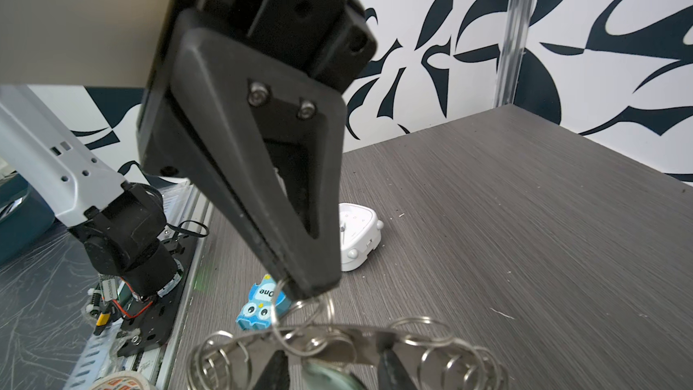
To be in line with the blue owl toy, the fingertips should slide 94 mm to the left.
The gripper's remaining advance to be level with the blue owl toy is 174 mm.
